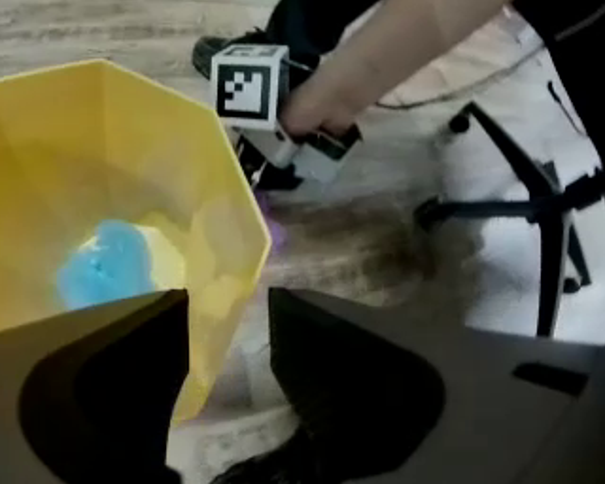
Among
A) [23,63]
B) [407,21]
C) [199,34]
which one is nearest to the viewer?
[407,21]

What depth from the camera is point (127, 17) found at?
1.438 ft

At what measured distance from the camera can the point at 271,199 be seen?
0.481 m

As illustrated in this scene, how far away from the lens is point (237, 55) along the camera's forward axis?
0.697ft

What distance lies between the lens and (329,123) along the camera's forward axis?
26.9 cm

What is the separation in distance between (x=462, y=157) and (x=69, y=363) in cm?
87.9

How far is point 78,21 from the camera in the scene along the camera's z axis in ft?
1.259

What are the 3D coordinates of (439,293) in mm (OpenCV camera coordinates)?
(270, 110, 584)

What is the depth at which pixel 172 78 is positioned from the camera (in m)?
0.457

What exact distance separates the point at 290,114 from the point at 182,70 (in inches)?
14.99

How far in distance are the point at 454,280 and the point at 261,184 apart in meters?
0.479

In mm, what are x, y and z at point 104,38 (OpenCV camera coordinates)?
(-416, -422, 407)

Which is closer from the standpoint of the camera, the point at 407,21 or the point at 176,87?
the point at 407,21

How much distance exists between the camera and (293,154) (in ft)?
0.857

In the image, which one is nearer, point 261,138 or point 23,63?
point 261,138

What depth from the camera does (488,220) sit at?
710 millimetres

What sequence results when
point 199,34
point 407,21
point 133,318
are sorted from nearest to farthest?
point 133,318 < point 407,21 < point 199,34

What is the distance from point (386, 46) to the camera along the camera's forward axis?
210mm

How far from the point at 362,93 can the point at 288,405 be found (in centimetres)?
42.7

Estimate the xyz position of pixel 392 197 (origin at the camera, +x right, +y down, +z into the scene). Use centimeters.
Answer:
(18.6, -8.5, 59.3)

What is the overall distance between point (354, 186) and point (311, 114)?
319 millimetres

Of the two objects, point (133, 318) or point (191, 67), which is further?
point (191, 67)

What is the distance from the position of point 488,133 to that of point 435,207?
307 millimetres
